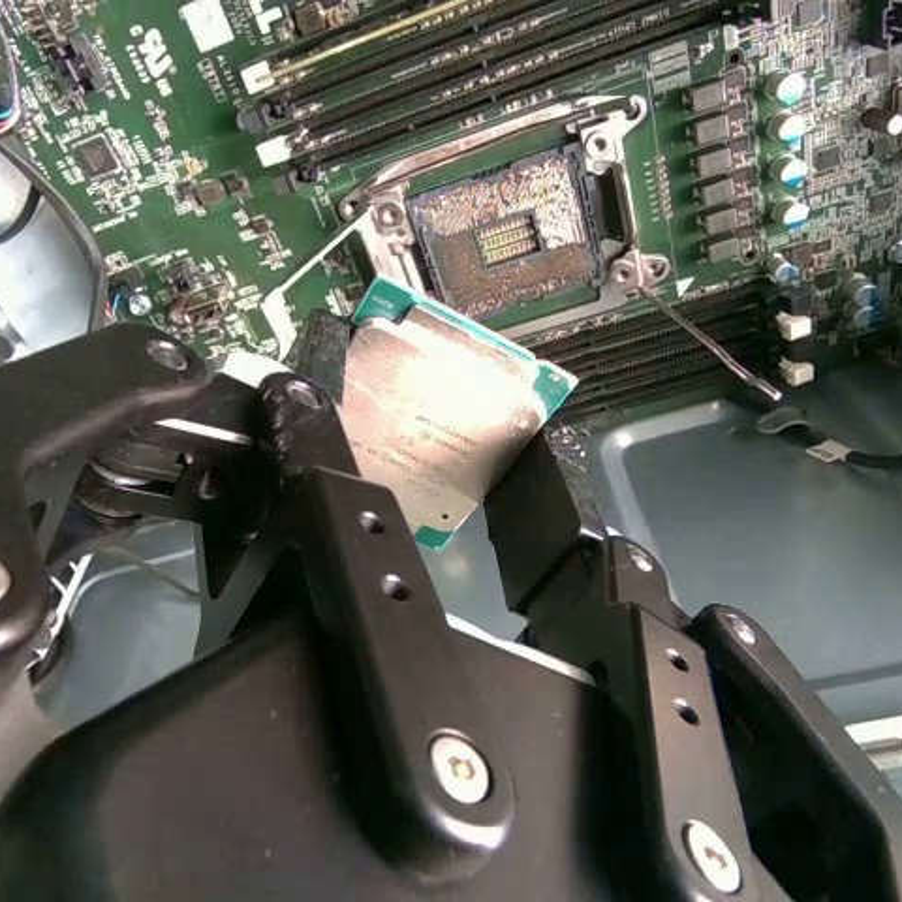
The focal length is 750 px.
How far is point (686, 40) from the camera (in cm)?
22.2
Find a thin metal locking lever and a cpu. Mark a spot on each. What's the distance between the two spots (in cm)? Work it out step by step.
Thin metal locking lever: pixel (705, 339), depth ≈ 23.8 cm
Cpu: pixel (435, 425), depth ≈ 14.6 cm
Gap in the image plane ≈ 9.8 cm
Depth gap = 23.8 - 14.6 = 9.2 cm
Straight-line distance = √(gap in the image plane² + depth gap²) = √(9.8² + 9.2²) = 13.4 cm
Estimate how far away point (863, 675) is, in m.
0.200
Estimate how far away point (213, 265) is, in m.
0.267
